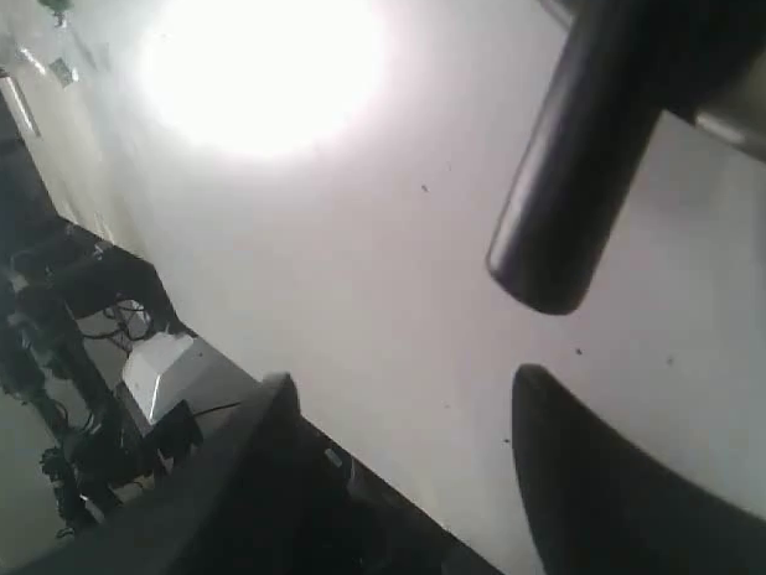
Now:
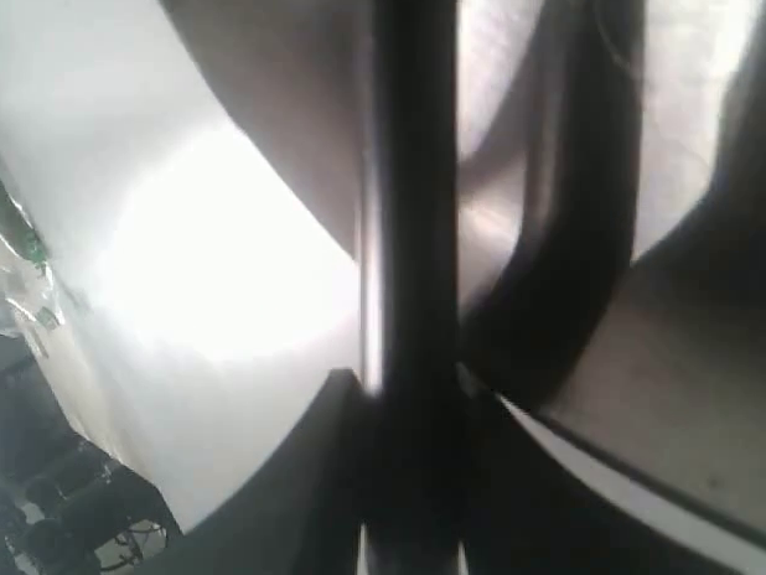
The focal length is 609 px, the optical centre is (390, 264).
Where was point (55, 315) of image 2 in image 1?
[70, 69]
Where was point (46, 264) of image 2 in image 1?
[64, 15]
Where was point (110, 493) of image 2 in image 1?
[103, 268]
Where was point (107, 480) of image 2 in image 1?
[98, 257]
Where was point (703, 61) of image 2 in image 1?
out of view
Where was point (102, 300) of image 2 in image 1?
[128, 53]
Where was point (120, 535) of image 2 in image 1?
[109, 309]
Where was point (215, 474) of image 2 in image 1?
[229, 240]
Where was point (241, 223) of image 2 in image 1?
out of view
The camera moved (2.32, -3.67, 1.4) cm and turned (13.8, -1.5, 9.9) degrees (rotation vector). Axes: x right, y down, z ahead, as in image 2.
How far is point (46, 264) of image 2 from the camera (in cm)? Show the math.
Same point in image 1: (64, 15)
Lens distortion: small
Without the rotation = (64, 15) rotated by (-13.8, 1.5, -9.9) degrees = (78, 228)
Disparity in y = 228 - 264 = -36 px
Pixels from centre = 228 - 264 = -36 px
Depth = (focal length * move down - pixels from centre * move ahead) / disparity = (609 * (-3.67) - (-36) * 1.4) / (-36) = (-2235.03 - (-50.4)) / (-36) = -2184.63 / (-36) = 60.7 cm
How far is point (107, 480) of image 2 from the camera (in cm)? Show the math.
Same point in image 1: (98, 257)
Lens distortion: small
Without the rotation = (98, 257) rotated by (-13.8, 1.5, -9.9) degrees = (123, 456)
Disparity in y = 456 - 480 = -24 px
Pixels from centre = 456 - 264 = 192 px
Depth = (focal length * move down - pixels from centre * move ahead) / disparity = (609 * (-3.67) - 192 * 1.4) / (-24) = (-2235.03 - 268.8) / (-24) = -2503.83 / (-24) = 104.3 cm
